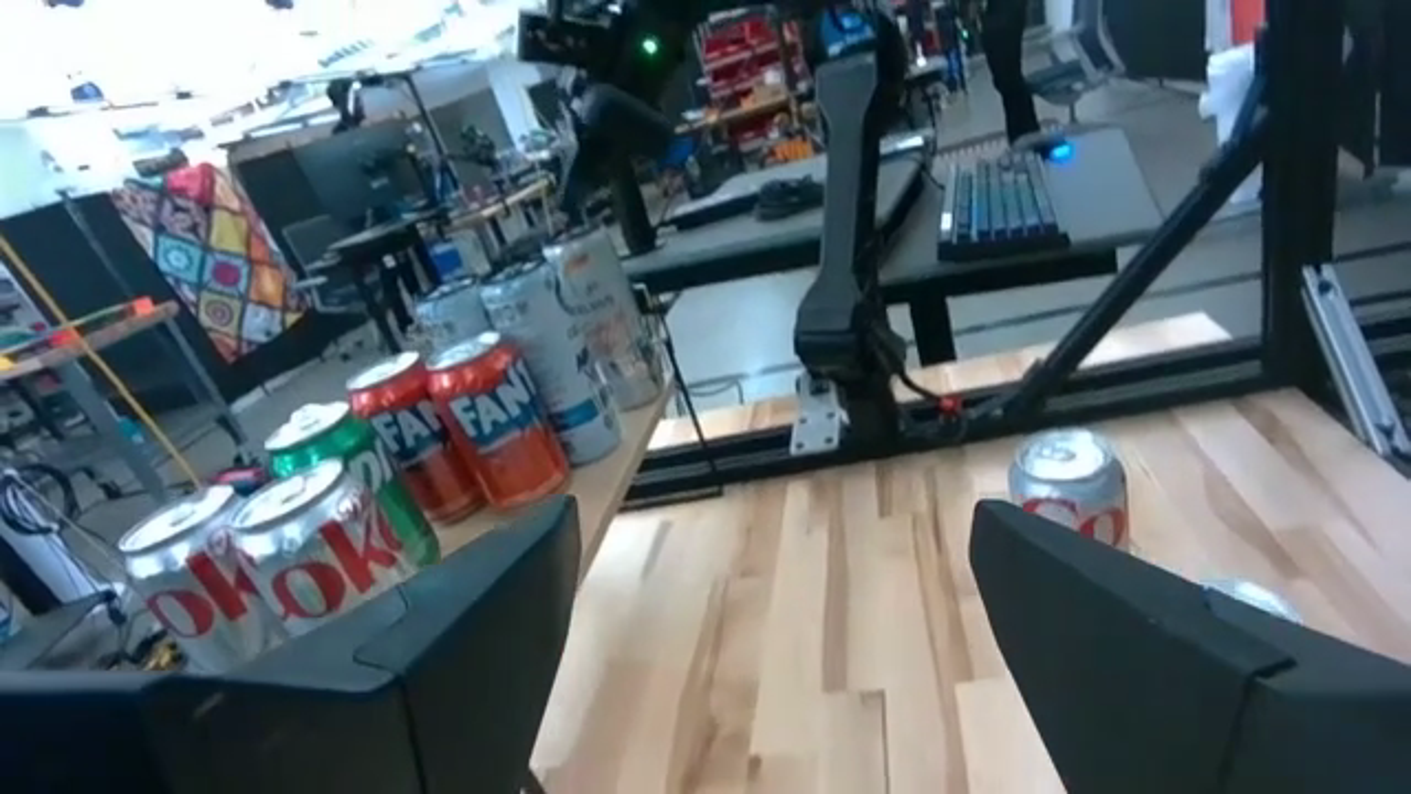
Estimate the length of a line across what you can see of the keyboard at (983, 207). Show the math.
Real span ≈ 14.8 cm
Edge pixels: (939, 214), (1050, 199)
Span in the image = √((1050 - 939)² + (214 - 199)²) = 112 px
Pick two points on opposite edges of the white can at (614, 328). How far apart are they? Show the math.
Real span ≈ 15.5 cm
Edge pixels: (571, 232), (648, 403)
Span in the image = √((648 - 571)² + (403 - 232)²) = 188 px
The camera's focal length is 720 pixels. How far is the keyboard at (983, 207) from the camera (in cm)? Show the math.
Depth = focal length × real span / span in the image = 720 × 14.8 / 112 = 95.1 cm
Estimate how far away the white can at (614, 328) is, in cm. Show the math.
Depth = focal length × real span / span in the image = 720 × 15.5 / 188 = 59.4 cm
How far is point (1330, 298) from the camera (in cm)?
54.9
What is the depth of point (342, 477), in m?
0.355
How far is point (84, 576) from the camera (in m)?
2.805
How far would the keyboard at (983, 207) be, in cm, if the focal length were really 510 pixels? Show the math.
Depth = focal length × real span / span in the image = 510 × 14.8 / 112 = 67.4 cm
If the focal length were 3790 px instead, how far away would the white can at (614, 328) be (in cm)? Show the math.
Depth = focal length × real span / span in the image = 3790 × 15.5 / 188 = 312.5 cm
